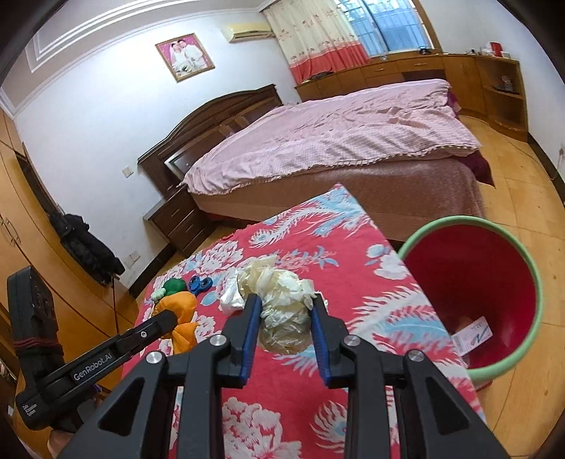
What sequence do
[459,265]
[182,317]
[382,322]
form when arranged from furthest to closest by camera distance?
[459,265], [382,322], [182,317]

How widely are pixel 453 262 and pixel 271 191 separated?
2.924 ft

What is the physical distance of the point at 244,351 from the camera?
0.07 meters

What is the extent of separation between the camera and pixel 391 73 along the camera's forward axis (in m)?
1.82

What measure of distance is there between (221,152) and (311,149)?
3.749 ft

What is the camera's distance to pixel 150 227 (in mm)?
1816

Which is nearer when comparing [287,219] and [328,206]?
[328,206]

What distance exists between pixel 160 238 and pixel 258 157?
1377mm

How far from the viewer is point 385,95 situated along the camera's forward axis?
1.16m

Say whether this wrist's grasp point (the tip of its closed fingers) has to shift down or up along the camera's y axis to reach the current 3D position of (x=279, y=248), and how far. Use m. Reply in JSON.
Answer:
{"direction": "up", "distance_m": 0.032}

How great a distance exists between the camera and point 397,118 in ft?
2.13

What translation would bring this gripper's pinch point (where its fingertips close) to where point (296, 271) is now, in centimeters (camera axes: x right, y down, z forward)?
(1.9, 0.2, 19.0)

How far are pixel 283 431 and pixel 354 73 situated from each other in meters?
3.32

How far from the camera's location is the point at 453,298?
1.090ft

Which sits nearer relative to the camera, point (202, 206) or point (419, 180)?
point (419, 180)

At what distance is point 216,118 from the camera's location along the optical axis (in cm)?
204.6

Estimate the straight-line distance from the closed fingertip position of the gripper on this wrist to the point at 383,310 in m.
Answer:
0.14

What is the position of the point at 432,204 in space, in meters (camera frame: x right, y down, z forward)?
(0.473, -0.129, 0.564)

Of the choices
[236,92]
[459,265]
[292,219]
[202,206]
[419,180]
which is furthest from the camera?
[236,92]

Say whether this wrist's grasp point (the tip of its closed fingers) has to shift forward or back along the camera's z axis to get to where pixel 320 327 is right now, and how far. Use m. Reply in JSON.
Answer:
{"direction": "back", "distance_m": 0.041}

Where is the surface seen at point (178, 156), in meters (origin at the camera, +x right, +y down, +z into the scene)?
(-1.021, -0.860, 1.803)

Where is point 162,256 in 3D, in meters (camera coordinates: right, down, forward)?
(-1.215, 0.107, 1.936)

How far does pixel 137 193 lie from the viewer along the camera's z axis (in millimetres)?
1668

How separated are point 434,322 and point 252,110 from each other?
278.8cm

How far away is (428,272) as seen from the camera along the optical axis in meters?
0.31

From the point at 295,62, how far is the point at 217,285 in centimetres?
365.4

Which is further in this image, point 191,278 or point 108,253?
point 108,253
